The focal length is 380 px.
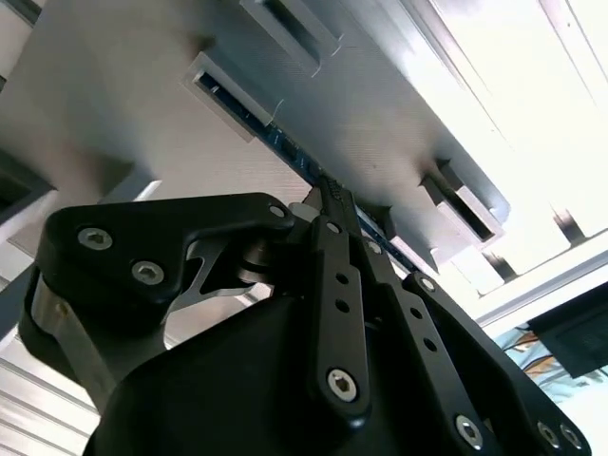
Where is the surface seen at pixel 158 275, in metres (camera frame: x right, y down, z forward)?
(-0.029, 0.010, 0.075)

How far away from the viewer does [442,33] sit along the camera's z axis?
15.2cm

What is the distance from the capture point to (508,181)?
0.607 ft

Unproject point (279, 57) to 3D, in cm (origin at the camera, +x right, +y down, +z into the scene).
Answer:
(-1.0, -7.0, 15.6)

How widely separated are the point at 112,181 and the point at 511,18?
0.637ft

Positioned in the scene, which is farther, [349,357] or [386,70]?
[386,70]

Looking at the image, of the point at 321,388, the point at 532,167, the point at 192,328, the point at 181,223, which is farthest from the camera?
the point at 192,328

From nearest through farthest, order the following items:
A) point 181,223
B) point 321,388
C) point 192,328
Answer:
1. point 321,388
2. point 181,223
3. point 192,328

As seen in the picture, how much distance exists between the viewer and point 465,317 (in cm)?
11.1

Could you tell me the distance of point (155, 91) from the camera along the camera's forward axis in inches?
6.52

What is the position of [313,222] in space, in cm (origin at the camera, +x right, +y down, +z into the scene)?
(0.3, -0.1, 12.2)

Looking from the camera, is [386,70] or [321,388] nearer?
[321,388]

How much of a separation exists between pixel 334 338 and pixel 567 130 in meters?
0.164

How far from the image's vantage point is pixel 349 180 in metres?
0.184

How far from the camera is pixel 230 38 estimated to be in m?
0.153

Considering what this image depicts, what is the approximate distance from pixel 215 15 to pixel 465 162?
127 mm

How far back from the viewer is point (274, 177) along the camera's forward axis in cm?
18.4

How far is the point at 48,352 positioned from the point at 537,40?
0.198 metres

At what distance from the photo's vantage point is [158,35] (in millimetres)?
154

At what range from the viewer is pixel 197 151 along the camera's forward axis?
0.587ft

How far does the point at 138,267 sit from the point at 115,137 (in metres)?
0.127

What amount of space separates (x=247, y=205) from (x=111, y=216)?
3.9cm

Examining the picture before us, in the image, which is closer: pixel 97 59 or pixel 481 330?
pixel 481 330
